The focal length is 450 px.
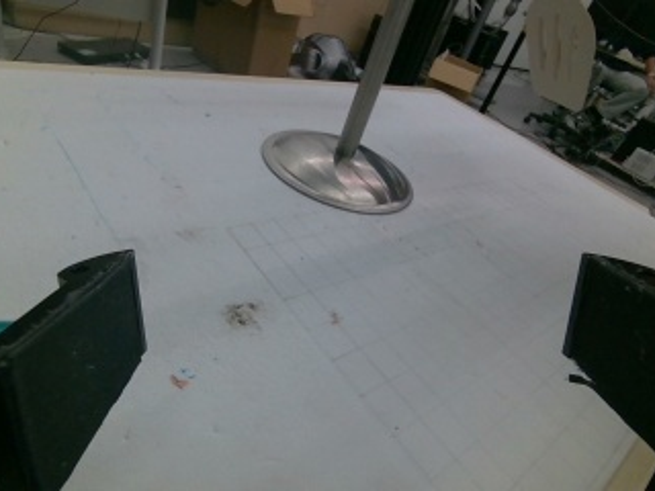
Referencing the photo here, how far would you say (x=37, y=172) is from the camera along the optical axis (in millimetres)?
283

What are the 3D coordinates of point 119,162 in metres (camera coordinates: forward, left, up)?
(0.322, 0.154, 0.061)

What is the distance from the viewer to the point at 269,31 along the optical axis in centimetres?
212.4

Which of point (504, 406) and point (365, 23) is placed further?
point (365, 23)

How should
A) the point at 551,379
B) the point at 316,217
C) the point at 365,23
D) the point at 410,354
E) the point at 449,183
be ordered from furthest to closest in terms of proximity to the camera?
the point at 365,23 → the point at 449,183 → the point at 316,217 → the point at 551,379 → the point at 410,354

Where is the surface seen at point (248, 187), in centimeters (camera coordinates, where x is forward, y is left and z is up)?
(35.2, 6.3, 4.7)

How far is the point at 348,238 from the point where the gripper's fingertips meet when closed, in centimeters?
22.5

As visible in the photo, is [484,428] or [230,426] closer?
[230,426]

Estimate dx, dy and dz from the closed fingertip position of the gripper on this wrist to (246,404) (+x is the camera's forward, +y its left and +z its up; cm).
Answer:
(8.8, 4.2, -6.5)

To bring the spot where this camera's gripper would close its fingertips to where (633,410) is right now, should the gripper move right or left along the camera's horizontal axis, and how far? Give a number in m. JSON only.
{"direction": "right", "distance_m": 0.042}

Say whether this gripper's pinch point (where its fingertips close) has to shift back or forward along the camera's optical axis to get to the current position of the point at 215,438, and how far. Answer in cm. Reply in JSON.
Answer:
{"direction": "forward", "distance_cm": 7.0}

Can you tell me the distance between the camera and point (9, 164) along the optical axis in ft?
0.918

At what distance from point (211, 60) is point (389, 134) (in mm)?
2093

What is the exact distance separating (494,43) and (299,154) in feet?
11.666

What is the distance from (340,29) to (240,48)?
900 millimetres

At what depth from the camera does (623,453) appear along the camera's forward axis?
10.02 inches

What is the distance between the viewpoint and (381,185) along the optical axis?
0.418 m

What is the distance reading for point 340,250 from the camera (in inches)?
12.67

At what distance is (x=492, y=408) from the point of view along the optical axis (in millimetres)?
248

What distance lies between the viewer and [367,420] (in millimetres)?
216

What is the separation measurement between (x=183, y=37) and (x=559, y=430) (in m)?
2.635

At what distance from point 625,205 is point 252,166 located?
544 millimetres

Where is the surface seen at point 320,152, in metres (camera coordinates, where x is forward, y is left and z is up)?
(0.426, 0.007, 0.089)

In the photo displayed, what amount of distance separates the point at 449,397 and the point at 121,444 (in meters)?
0.164

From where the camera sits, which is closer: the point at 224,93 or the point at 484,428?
the point at 484,428

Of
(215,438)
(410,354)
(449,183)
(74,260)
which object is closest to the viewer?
(215,438)

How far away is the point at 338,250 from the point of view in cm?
32.1
